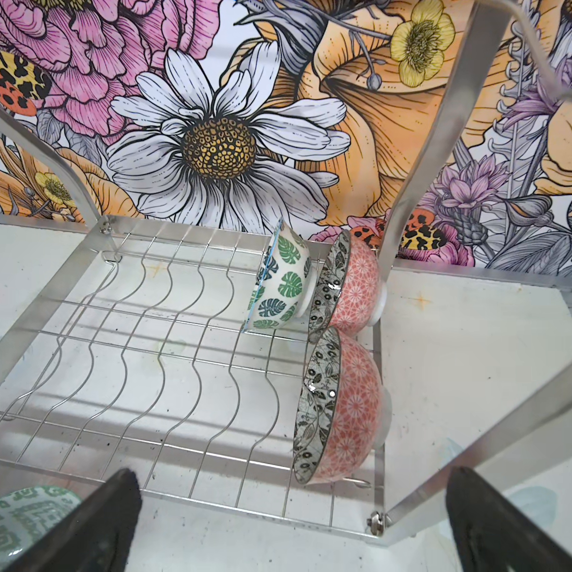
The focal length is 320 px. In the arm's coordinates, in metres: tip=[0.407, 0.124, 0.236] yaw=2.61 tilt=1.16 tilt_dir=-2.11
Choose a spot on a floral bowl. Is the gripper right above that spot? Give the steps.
Floral bowl: pixel (345, 406)
Where the gripper would land: (286, 552)
Offset right in the image ≈ 0.037 m
Offset up in the image ≈ 0.063 m
Image right, in the arm's axes = (cos(yaw), sin(yaw)) = (cos(2.61), sin(2.61)) = (-0.862, 0.507)
Image up, in the arm's axes = (-sin(yaw), cos(yaw)) = (-0.507, -0.862)
Move = offset right × image right + offset up × image up = 0.037 × (-0.862, 0.507) + 0.063 × (-0.507, -0.862) = (-0.064, -0.036) m
Goal = tip + move = (0.407, 0.124) + (-0.064, -0.036) = (0.343, 0.088) m
Distance to move = √((-0.064)² + (-0.036)²) = 0.073 m
Lined up (within 0.02 m)? 0.073 ≥ 0.02, so no
